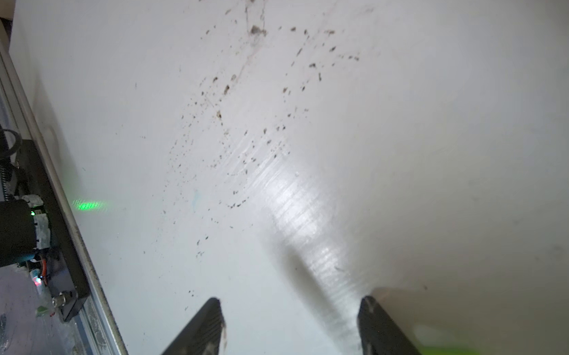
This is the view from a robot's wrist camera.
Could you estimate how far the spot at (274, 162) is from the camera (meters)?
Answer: 0.109 meters
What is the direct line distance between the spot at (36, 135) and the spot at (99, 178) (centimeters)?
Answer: 13.6 centimeters
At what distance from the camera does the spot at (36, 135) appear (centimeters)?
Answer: 25.4 centimeters
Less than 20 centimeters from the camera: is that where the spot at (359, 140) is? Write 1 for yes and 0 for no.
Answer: 1
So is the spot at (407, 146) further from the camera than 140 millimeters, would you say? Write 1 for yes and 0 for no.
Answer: 0
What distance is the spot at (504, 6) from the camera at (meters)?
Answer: 0.068 meters
